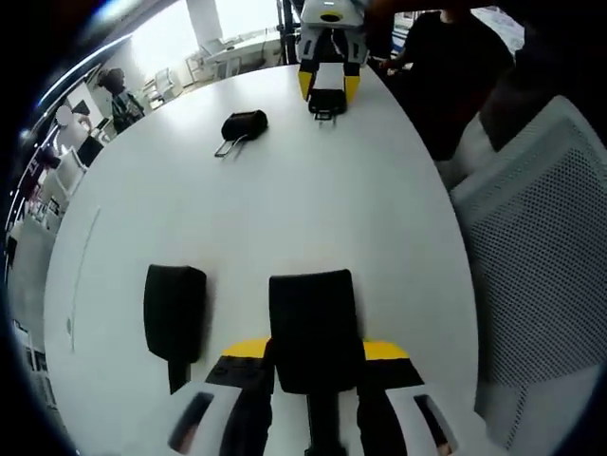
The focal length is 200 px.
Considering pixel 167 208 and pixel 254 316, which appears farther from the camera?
pixel 167 208

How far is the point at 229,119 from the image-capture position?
0.206 m

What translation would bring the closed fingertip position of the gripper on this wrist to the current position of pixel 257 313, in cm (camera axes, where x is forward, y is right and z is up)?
(1.9, -4.3, 0.7)

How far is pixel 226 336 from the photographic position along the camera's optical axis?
0.128m

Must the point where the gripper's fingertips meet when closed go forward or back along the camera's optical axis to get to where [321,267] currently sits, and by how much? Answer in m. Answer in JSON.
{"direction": "forward", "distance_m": 0.030}

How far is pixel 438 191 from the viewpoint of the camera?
0.551ft

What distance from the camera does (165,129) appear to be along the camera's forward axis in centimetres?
28.5

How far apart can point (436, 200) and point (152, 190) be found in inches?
13.41

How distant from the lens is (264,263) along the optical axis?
15.0cm

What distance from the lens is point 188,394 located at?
0.149ft

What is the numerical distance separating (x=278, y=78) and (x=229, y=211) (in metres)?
0.357

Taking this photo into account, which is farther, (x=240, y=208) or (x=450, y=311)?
(x=240, y=208)

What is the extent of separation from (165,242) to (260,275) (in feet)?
0.378

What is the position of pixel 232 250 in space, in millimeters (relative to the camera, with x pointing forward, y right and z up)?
(157, -65, -7)

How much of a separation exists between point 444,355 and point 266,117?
0.316m

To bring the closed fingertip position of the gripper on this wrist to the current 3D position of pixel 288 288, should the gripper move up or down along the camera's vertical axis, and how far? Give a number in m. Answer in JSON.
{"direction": "up", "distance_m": 0.033}

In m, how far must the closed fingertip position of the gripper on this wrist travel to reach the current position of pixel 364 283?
0.050

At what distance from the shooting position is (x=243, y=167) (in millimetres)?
197

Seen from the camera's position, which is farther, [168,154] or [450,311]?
[168,154]

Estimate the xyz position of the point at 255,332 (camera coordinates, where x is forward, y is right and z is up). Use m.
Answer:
(0.129, -0.040, -0.063)

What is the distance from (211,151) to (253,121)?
0.220ft

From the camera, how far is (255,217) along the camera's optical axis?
0.552 feet

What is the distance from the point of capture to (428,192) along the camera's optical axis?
0.168 meters

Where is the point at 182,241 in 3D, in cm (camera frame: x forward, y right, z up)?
(16.4, -12.4, 0.0)

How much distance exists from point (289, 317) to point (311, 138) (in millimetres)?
192

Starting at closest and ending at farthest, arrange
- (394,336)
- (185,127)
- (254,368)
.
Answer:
1. (254,368)
2. (394,336)
3. (185,127)

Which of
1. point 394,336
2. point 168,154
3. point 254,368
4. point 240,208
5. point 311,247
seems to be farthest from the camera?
point 168,154
